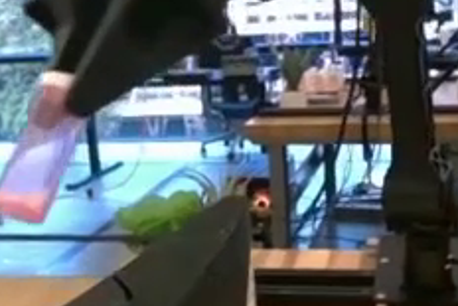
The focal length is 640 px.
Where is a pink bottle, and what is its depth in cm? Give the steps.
Position in the image: (40, 162)
Edges: (16, 218), (73, 78)
Size in pixels = sqrt((73 - 16)^2 + (218 - 78)^2) = 151 px
Physical size ≈ 6.9 cm
Depth = focal length * physical size / size in pixels = 640 * 6.9 / 151 = 29.2 cm
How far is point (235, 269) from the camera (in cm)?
9.1
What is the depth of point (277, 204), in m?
2.184
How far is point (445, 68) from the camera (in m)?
2.634
